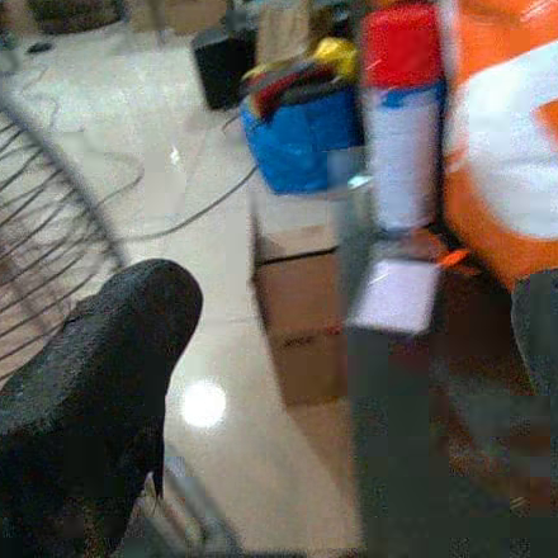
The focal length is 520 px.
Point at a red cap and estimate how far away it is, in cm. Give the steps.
Pixel: (401, 32)
Edges: (399, 6), (404, 87)
Span in pixels = sqrt((404 - 399)^2 + (87 - 6)^2) = 81 px
Actual span: about 5.7 cm
Depth = focal length * actual span / span in pixels = 520 * 5.7 / 81 = 36.6 cm
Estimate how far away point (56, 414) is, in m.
0.059
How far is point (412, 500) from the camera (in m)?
0.296
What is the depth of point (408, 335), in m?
0.390
